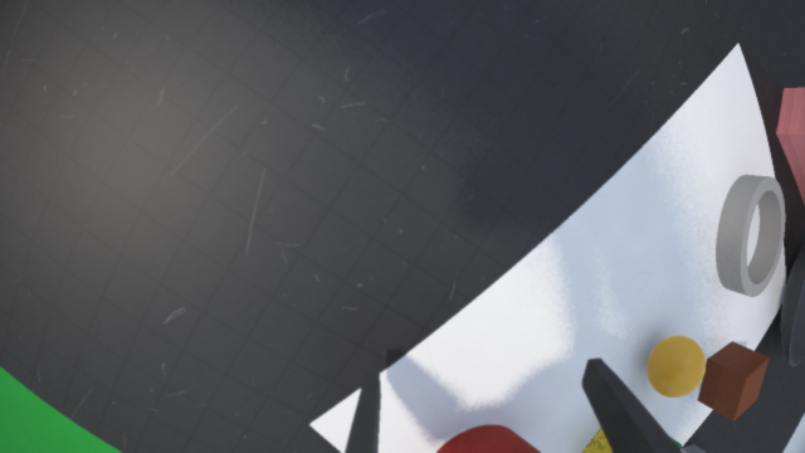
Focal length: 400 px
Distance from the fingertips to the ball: 14.4 cm.
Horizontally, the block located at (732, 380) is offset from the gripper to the right.
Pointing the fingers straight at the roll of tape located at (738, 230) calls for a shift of 20.7 cm right and 3.7 cm up.
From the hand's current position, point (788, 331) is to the right.
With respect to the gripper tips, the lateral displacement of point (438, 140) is 2.0 cm left.
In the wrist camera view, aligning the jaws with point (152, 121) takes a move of 13.6 cm left and 10.5 cm up.
